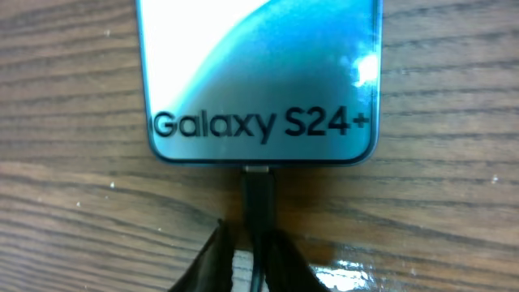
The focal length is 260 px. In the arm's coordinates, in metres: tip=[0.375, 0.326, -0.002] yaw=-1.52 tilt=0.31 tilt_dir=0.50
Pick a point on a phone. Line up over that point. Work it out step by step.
Phone: at (262, 66)
Spot straight below the gripper: (257, 238)
Error right in the picture: about 0.002 m
Error up in the picture: about 0.061 m
Picture right, in the arm's axes = (cos(yaw), sin(yaw)) = (cos(-1.52), sin(-1.52)) = (0.051, -0.999)
Picture up, in the arm's axes = (-sin(yaw), cos(yaw)) = (0.999, 0.051)
Move = error right * picture right + error up * picture up = 0.002 * (0.051, -0.999) + 0.061 * (0.999, 0.051) = (0.061, 0.001) m
New position = tip + move = (0.375, 0.326) + (0.061, 0.001) = (0.436, 0.327) m
Length of the move = sqrt(0.061^2 + 0.001^2) = 0.061 m
Lined up before moving (within 0.02 m)? 0.061 >= 0.02, so no
